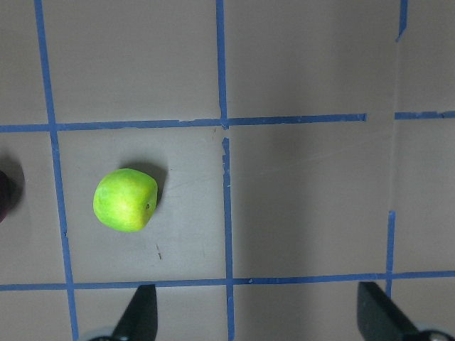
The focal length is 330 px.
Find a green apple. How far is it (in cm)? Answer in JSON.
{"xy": [125, 197], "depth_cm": 40.2}
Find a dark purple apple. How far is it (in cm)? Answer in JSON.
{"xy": [5, 195], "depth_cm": 44.6}
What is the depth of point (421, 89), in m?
0.450
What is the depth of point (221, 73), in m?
0.447
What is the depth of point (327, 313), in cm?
50.5
